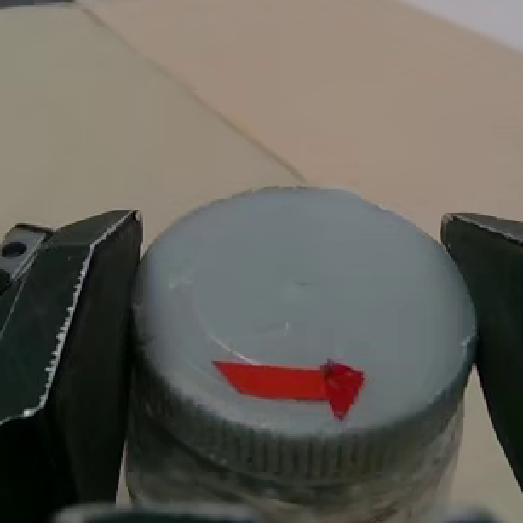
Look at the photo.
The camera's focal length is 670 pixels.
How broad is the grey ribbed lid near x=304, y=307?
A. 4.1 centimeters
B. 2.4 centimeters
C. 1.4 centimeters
A
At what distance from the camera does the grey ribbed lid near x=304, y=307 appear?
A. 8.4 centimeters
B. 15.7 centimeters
A
